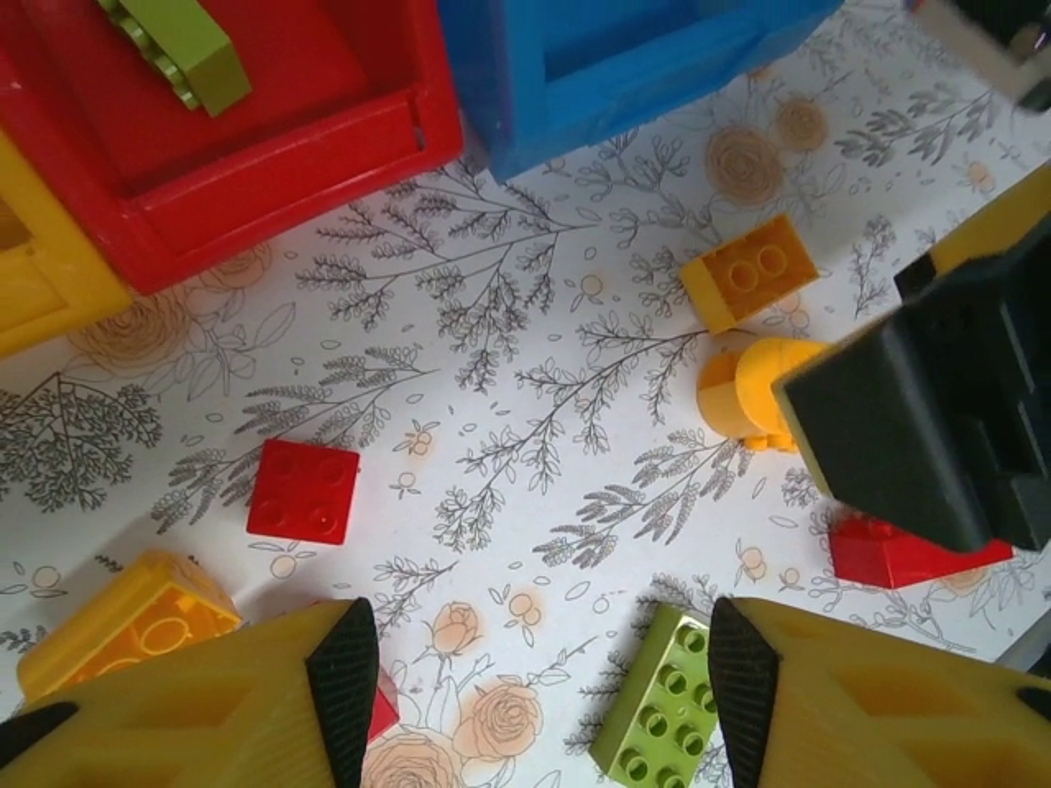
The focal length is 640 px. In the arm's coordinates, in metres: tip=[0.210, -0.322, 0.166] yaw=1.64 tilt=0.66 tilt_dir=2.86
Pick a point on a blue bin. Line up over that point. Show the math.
Blue bin: at (519, 82)
Where the gripper would land: (435, 553)
Gap right in the picture ≈ 0.016 m
Gap up in the picture ≈ 0.143 m
Picture right, in the arm's axes = (cos(yaw), sin(yaw)) = (cos(1.64), sin(1.64)) = (-0.069, 0.998)
Picture up, in the arm's axes = (-sin(yaw), cos(yaw)) = (-0.998, -0.069)
Move = gap right × picture right + gap up × picture up = 0.016 × (-0.069, 0.998) + 0.143 × (-0.998, -0.069) = (-0.144, 0.006) m
New position = tip + move = (0.210, -0.322) + (-0.144, 0.006) = (0.066, -0.316) m
Distance to move = √((-0.144)² + 0.006²) = 0.144 m
Lined up to begin with (within 0.02 m)? 0.144 ≥ 0.02, so no
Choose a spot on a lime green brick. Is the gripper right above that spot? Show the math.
Lime green brick: at (659, 729)
Where the gripper would land: (435, 553)
Gap right in the picture ≈ 0.079 m
Gap up in the picture ≈ -0.064 m
Picture right, in the arm's axes = (cos(yaw), sin(yaw)) = (cos(1.64), sin(1.64)) = (-0.069, 0.998)
Picture up, in the arm's axes = (-sin(yaw), cos(yaw)) = (-0.998, -0.069)
Move = gap right × picture right + gap up × picture up = 0.079 × (-0.069, 0.998) + (-0.064) × (-0.998, -0.069) = (0.058, 0.083) m
New position = tip + move = (0.210, -0.322) + (0.058, 0.083) = (0.268, -0.239) m
Distance to move = √(0.058² + 0.083²) = 0.101 m
Lined up (within 0.02 m)? 0.101 ≥ 0.02, so no
